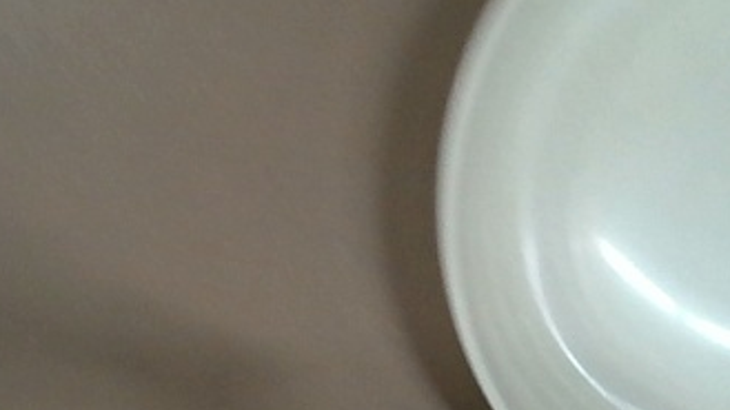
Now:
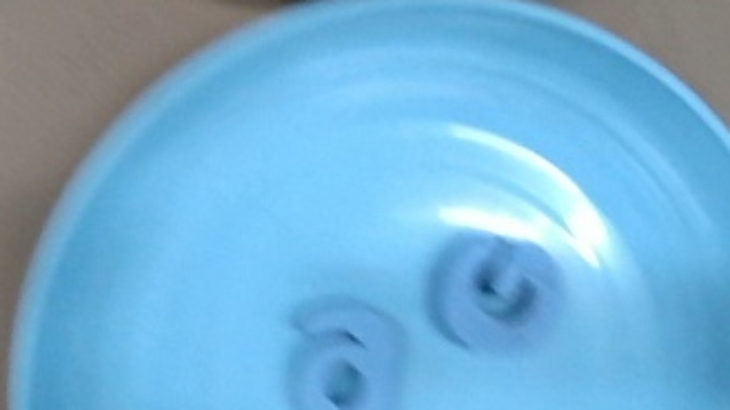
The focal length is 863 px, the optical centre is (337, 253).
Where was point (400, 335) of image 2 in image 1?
out of view
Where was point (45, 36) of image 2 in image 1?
out of view
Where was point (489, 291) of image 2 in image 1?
out of view
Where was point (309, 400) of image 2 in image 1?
out of view
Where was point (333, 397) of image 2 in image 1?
out of view
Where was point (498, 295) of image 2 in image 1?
out of view
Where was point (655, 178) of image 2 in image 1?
out of view
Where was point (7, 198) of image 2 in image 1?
out of view
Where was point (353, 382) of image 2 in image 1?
out of view
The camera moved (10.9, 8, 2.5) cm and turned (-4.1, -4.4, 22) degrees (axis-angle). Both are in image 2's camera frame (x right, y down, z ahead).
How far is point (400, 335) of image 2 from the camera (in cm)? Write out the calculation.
Same point in image 1: out of view, so can't triangulate
Estimated depth ≈ 22.1 cm
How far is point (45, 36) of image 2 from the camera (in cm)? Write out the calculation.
Same point in image 1: out of view, so can't triangulate
Estimated depth ≈ 21.4 cm
